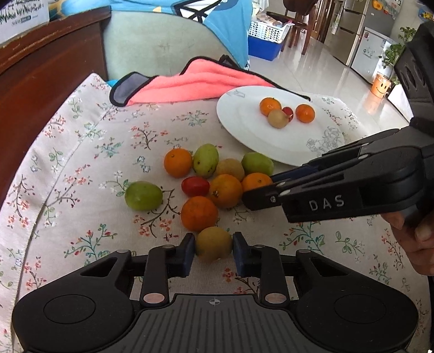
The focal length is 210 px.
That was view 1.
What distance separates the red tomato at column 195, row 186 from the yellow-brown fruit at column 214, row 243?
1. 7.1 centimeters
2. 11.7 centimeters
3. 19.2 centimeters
1
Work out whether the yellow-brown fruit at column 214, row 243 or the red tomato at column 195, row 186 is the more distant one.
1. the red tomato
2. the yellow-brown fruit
1
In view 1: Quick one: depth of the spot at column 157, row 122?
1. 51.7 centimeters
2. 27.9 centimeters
2
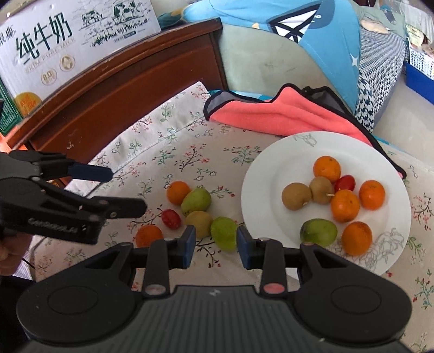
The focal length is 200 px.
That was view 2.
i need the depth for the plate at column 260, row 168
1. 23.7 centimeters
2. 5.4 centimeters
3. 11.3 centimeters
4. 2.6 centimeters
1
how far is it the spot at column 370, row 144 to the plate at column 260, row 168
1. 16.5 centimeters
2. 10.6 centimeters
1
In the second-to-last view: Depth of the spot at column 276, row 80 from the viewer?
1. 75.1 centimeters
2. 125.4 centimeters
2
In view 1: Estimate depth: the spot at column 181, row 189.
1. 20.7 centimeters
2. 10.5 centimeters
1
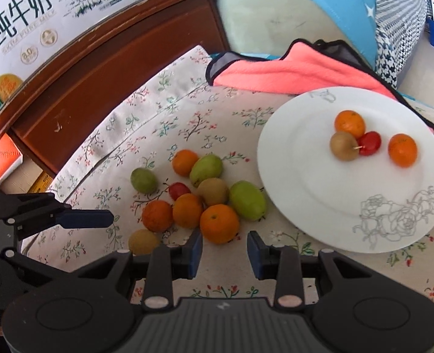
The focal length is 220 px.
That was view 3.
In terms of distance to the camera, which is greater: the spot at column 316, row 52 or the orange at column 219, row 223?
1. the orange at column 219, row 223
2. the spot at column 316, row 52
2
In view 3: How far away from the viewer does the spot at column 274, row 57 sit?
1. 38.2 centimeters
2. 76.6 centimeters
1
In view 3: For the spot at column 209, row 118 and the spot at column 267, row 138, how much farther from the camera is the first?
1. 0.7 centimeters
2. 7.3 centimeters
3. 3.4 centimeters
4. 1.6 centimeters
2
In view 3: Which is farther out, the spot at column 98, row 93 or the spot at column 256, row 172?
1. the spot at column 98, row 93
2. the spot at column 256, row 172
1
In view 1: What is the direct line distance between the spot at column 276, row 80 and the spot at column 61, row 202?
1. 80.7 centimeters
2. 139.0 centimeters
2
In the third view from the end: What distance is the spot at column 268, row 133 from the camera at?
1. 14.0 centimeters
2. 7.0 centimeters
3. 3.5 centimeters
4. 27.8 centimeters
4
